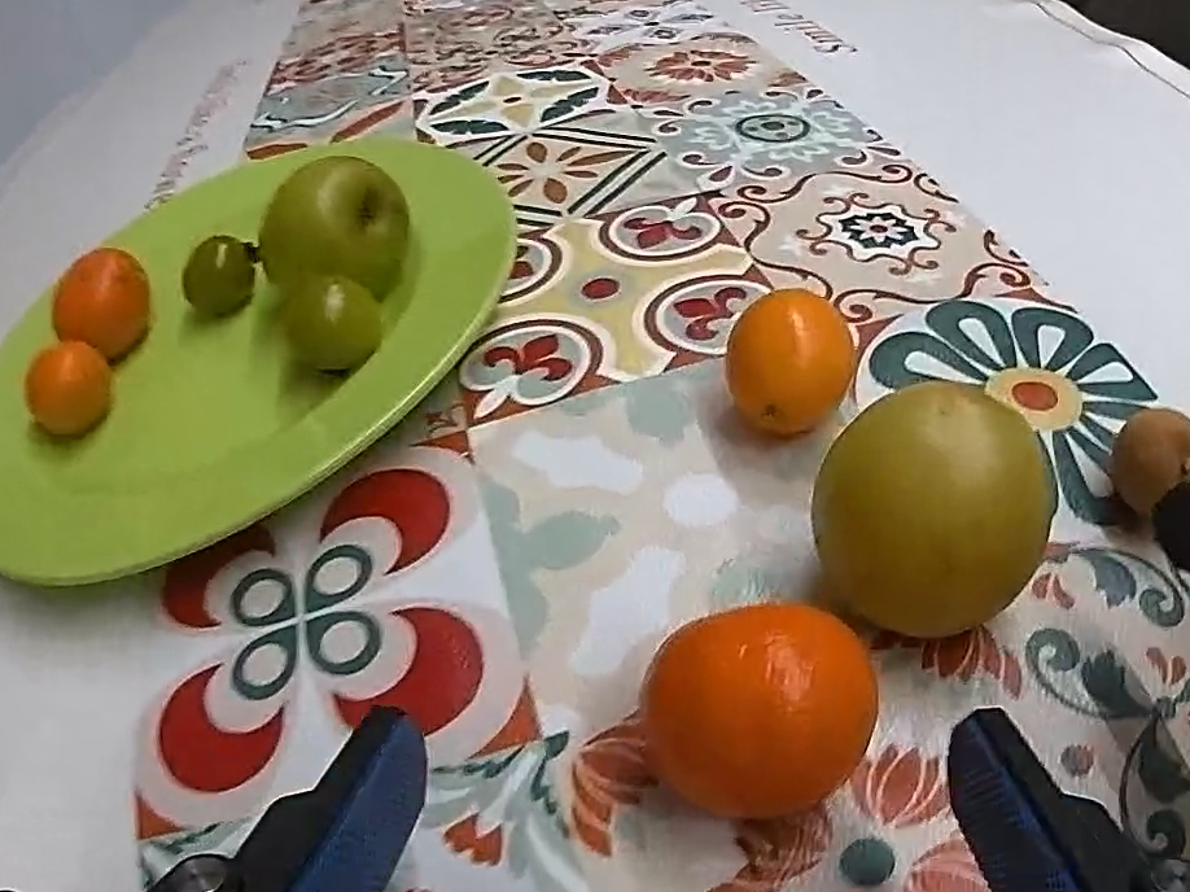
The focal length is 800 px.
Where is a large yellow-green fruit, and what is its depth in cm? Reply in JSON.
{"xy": [933, 511], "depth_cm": 13.5}
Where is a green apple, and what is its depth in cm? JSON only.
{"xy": [336, 223], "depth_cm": 20.6}
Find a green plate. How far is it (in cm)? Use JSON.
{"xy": [149, 507], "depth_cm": 17.7}
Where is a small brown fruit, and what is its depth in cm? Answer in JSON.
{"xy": [1158, 454], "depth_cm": 16.4}
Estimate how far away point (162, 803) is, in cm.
14.1
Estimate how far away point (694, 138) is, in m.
0.309
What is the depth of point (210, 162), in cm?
35.0
